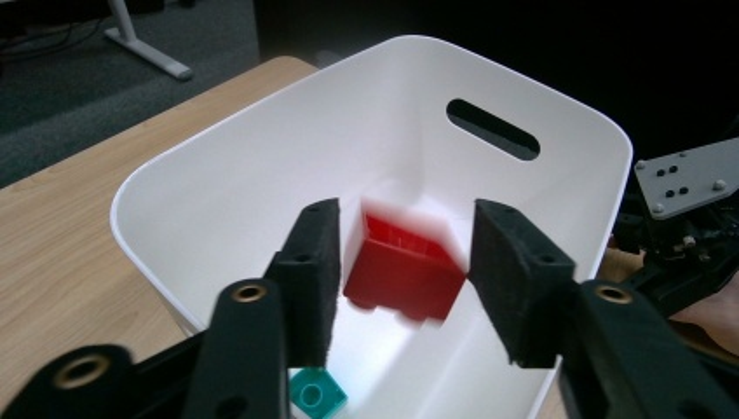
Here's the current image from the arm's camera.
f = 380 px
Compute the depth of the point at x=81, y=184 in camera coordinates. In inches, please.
About 13.2 in
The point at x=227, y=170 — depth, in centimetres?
About 20.8 cm
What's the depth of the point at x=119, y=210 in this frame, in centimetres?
About 14.7 cm
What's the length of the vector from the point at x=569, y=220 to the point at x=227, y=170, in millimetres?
About 229 mm
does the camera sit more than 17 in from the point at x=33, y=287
No
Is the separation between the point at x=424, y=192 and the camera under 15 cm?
No
